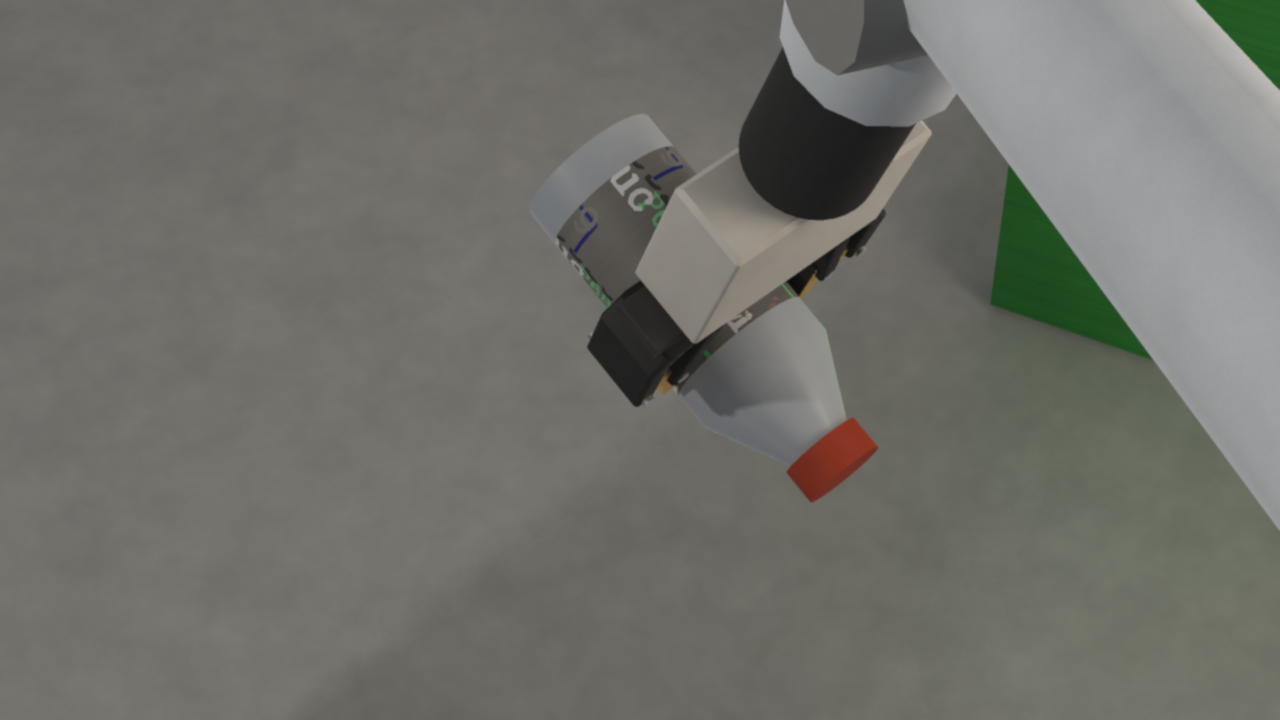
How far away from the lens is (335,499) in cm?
216.3

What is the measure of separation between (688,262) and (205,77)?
1831mm

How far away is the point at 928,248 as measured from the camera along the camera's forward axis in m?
2.371

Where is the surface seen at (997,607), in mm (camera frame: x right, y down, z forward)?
(290, 201, 2081)

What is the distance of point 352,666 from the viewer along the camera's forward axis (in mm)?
2042

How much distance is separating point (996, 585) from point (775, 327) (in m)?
1.273

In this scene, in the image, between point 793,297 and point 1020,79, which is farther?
point 793,297

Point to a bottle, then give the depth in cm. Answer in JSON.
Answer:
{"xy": [752, 355], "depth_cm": 85.9}

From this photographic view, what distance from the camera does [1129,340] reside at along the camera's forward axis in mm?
2263

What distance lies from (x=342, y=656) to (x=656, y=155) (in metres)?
1.233

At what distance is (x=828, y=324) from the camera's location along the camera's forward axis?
2303mm

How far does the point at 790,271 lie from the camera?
822 millimetres

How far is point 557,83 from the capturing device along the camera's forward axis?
2.535 meters

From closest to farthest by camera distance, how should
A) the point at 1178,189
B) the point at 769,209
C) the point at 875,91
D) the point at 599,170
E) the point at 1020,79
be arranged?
the point at 1178,189, the point at 1020,79, the point at 875,91, the point at 769,209, the point at 599,170

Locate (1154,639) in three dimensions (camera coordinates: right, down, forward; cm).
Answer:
(41.2, 22.4, 205.7)

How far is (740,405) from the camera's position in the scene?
863mm

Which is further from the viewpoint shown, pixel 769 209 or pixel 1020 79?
pixel 769 209

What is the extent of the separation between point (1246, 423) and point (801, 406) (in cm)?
39.4
